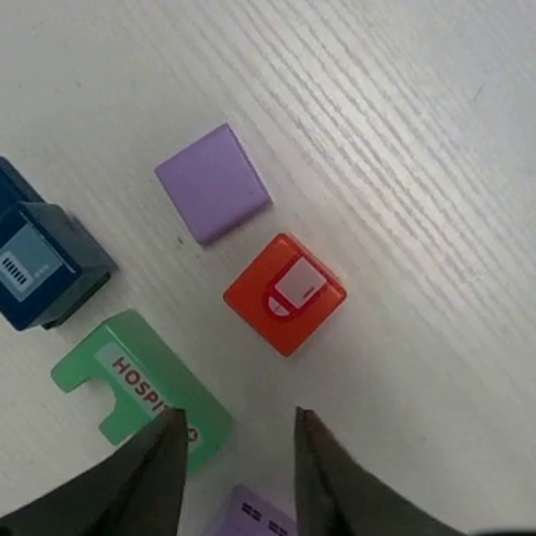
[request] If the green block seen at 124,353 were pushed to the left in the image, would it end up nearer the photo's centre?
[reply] No.
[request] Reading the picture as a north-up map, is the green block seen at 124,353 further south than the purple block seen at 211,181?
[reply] Yes.
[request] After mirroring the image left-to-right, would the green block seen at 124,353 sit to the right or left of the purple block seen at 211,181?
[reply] Right.
